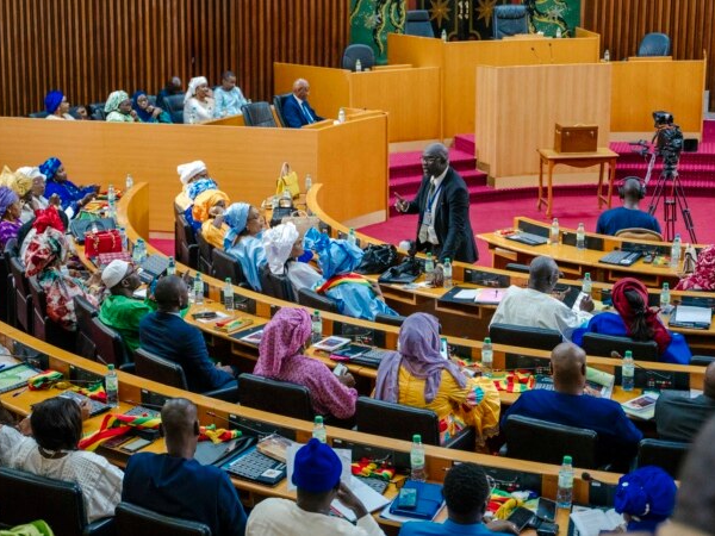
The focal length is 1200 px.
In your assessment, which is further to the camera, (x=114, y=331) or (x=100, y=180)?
(x=100, y=180)

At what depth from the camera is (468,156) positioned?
50.6 ft

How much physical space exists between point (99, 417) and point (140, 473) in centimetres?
137

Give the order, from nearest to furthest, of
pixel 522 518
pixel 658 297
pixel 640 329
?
pixel 522 518 < pixel 640 329 < pixel 658 297

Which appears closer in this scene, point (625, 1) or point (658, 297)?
point (658, 297)

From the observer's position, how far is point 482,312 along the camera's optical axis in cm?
812

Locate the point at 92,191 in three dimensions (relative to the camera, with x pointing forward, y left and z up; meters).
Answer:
(11.62, 2.59, 0.75)

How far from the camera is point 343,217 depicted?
12930 millimetres

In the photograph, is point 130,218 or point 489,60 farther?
point 489,60

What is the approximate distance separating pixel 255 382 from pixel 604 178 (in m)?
10.1

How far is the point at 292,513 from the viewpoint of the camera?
3.87 m

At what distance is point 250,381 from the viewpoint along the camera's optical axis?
5.76m

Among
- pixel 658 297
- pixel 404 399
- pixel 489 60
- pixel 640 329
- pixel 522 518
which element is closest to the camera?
pixel 522 518

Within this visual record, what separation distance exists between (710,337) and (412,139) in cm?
857

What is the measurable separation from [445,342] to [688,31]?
12701 millimetres

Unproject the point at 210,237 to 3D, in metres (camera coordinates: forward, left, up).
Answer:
(9.78, 1.21, 0.25)

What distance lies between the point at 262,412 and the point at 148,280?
3091 mm

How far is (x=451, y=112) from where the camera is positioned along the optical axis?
1602 centimetres

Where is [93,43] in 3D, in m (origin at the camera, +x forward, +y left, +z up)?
(15.04, 3.34, 2.84)

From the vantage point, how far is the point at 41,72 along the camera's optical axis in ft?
47.7

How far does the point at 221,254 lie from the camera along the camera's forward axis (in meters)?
8.83

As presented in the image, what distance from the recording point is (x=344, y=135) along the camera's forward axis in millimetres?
12774

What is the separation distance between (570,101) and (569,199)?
3.92ft
